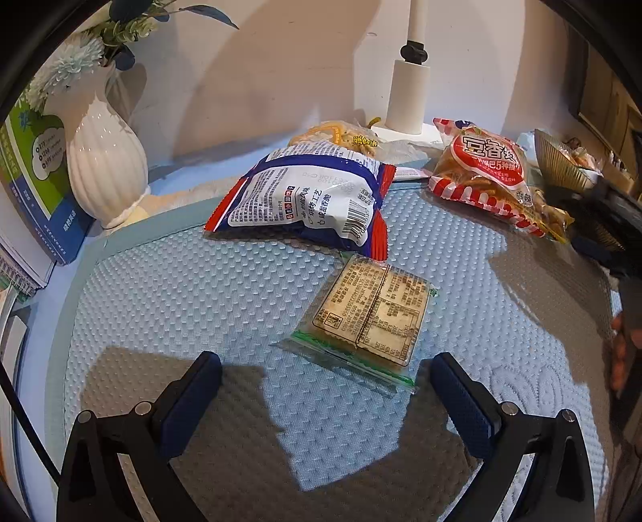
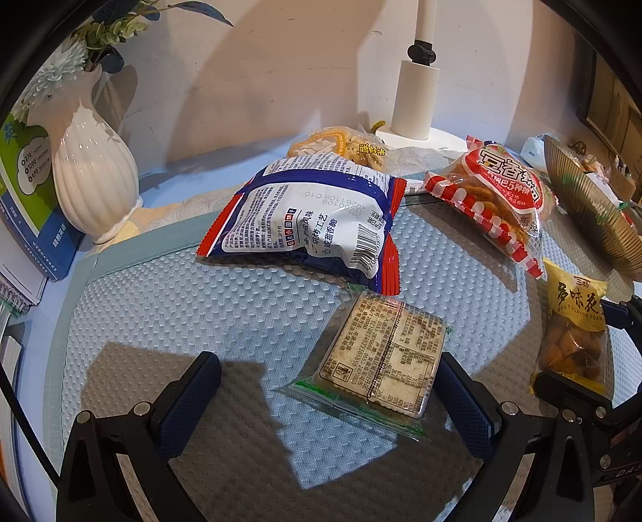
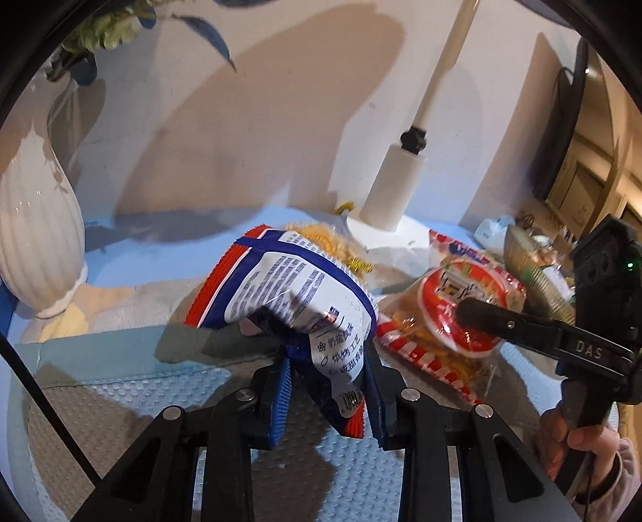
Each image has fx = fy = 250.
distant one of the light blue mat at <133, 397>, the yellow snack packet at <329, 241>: yellow snack packet
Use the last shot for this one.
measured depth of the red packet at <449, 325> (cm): 15.0
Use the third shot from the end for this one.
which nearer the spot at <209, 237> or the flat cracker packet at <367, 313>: flat cracker packet at <367, 313>
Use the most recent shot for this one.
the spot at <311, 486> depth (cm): 9.6
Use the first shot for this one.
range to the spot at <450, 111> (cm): 29.8
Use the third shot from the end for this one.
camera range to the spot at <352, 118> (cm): 30.9
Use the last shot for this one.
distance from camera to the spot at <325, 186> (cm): 30.6
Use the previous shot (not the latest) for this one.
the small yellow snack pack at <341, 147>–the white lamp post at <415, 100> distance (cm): 14.1
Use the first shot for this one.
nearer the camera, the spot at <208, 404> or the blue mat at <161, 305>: spot at <208, 404>
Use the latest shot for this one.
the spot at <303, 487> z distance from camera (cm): 9.4
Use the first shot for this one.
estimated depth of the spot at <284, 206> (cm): 13.5
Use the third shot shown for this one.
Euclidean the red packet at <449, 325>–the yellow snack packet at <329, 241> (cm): 11.0
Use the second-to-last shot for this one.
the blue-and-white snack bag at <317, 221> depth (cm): 11.5
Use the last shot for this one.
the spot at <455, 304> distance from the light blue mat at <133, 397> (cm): 21.5
